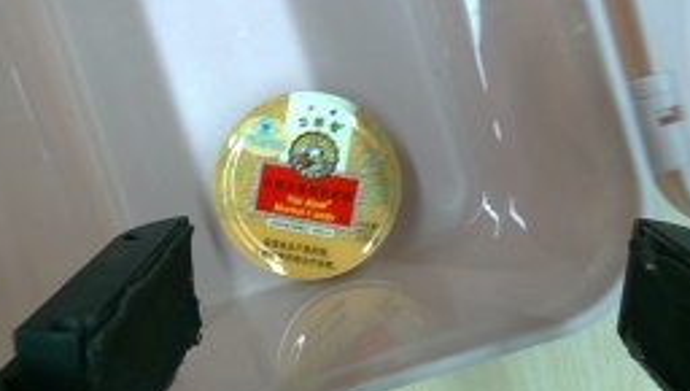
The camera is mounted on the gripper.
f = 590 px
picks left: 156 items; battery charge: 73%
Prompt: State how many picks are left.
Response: There are 156 items left to pick.

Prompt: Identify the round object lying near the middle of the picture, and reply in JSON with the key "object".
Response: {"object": "candy tin"}

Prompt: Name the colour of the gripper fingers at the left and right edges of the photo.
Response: Black

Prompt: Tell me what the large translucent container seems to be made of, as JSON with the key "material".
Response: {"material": "plastic"}

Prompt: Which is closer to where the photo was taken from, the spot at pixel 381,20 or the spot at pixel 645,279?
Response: The spot at pixel 645,279.

